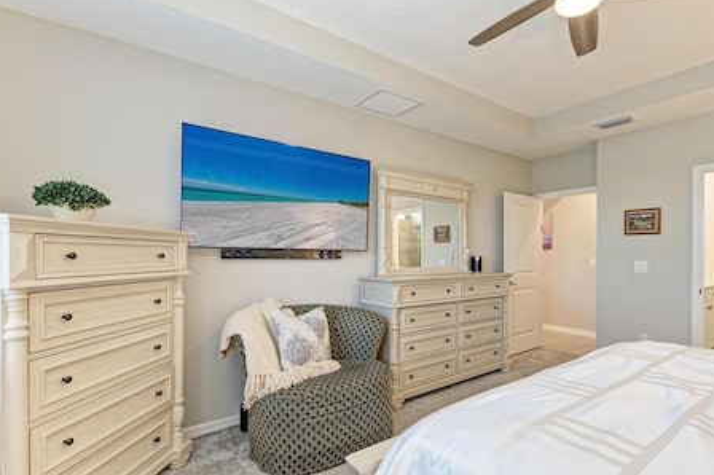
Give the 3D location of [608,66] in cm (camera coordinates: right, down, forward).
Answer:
(198, -134, 279)

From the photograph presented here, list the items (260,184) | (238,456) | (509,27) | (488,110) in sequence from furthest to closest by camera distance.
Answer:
1. (488,110)
2. (260,184)
3. (238,456)
4. (509,27)

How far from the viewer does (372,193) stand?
3581 millimetres

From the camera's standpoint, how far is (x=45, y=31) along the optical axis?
97.7 inches

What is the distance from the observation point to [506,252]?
14.4ft

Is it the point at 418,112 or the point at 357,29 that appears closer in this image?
the point at 357,29

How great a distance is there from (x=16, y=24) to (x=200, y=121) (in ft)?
3.03

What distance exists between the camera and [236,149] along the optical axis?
9.61 feet

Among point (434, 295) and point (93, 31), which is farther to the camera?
point (434, 295)

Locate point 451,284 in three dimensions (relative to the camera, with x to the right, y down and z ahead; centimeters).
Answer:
(91, 44, 346)

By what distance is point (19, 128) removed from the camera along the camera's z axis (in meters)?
2.40

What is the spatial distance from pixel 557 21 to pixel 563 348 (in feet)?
12.9

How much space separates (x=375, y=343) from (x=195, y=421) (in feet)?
4.30

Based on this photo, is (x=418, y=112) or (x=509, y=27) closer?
(x=509, y=27)

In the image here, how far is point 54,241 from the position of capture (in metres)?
1.69

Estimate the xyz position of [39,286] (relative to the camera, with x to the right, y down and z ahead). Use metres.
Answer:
(-1.14, 0.19, 1.62)

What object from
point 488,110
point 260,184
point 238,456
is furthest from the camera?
point 488,110

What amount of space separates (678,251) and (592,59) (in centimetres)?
203

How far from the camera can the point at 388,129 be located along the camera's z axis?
3718mm

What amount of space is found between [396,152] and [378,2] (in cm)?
155

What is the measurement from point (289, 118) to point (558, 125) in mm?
2629

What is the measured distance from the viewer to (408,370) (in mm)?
3141

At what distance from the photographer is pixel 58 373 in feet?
5.64
